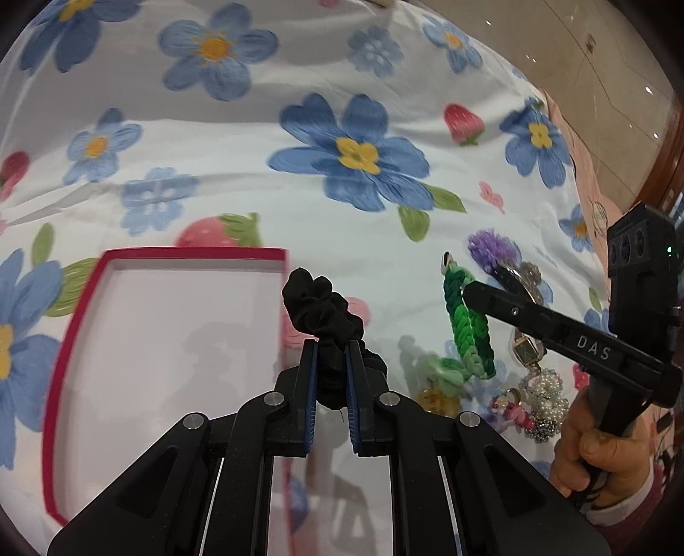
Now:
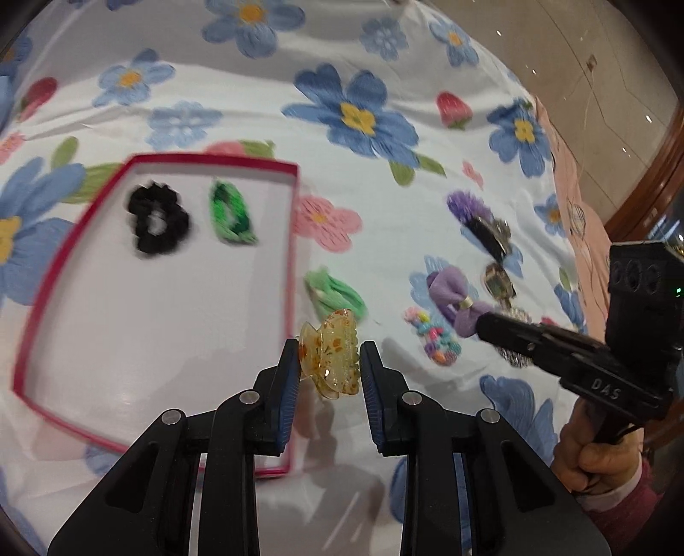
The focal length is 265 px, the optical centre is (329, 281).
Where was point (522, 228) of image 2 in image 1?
[548, 249]
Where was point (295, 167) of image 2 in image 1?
[282, 252]
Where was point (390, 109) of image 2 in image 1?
[393, 135]
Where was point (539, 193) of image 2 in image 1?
[563, 204]
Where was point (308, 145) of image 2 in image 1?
[301, 208]
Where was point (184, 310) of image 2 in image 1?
hidden
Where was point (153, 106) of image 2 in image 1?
[123, 180]
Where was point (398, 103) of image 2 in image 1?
[401, 126]
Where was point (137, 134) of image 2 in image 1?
[112, 217]
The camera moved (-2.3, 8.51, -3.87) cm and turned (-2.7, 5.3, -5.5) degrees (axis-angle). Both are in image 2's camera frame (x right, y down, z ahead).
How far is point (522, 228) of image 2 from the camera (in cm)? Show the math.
Match in image 1: (548, 249)
Lens distortion: too large to triangulate
Depth ≈ 54.0 cm
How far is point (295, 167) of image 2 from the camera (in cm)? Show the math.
Match in image 1: (282, 252)
Lens distortion: too large to triangulate
Depth ≈ 27.3 cm
